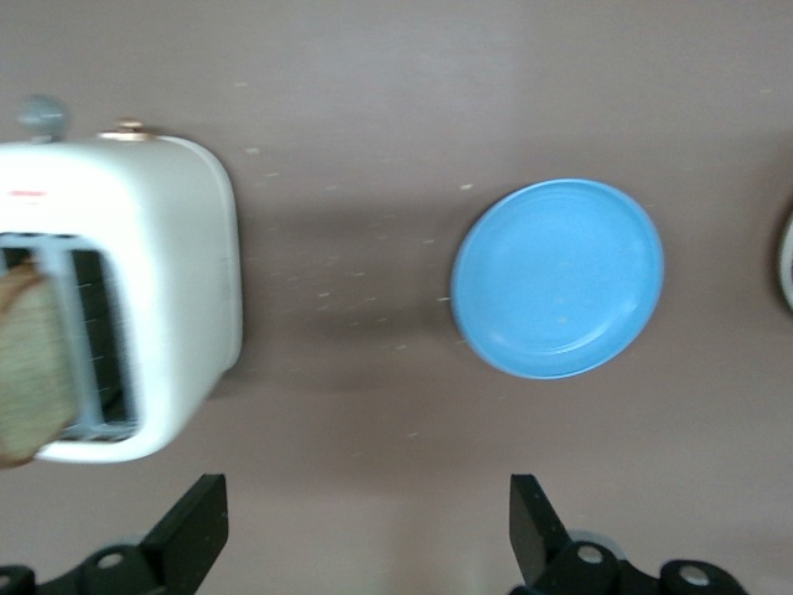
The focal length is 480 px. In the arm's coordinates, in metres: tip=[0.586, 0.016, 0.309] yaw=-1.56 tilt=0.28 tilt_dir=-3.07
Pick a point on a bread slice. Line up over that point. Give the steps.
Bread slice: pixel (37, 384)
Where the gripper would land: (382, 248)
Gap right in the picture ~ -0.213 m
Gap up in the picture ~ -0.033 m
Picture right, in the arm's axes = (cos(yaw), sin(yaw)) = (cos(-1.56), sin(-1.56)) = (0.011, -1.000)
Picture up, in the arm's axes = (-sin(yaw), cos(yaw)) = (1.000, 0.011)
Move = gap right * picture right + gap up * picture up = -0.213 * (0.011, -1.000) + (-0.033) * (1.000, 0.011) = (-0.035, 0.213) m
Goal = tip + move = (0.586, 0.016) + (-0.035, 0.213) = (0.551, 0.229) m
Distance to move = sqrt((-0.035)**2 + 0.213**2) = 0.216 m
Lined up already (within 0.02 m)? 0.216 >= 0.02, so no
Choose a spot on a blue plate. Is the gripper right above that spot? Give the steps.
Blue plate: pixel (558, 278)
Where the gripper would land: (382, 248)
Gap right in the picture ~ 0.172 m
Gap up in the picture ~ -0.034 m
Picture right, in the arm's axes = (cos(yaw), sin(yaw)) = (cos(-1.56), sin(-1.56)) = (0.011, -1.000)
Picture up, in the arm's axes = (-sin(yaw), cos(yaw)) = (1.000, 0.011)
Move = gap right * picture right + gap up * picture up = 0.172 * (0.011, -1.000) + (-0.034) * (1.000, 0.011) = (-0.032, -0.172) m
Goal = tip + move = (0.586, 0.016) + (-0.032, -0.172) = (0.554, -0.156) m
Distance to move = sqrt((-0.032)**2 + (-0.172)**2) = 0.175 m
Lined up (within 0.02 m)? 0.175 >= 0.02, so no
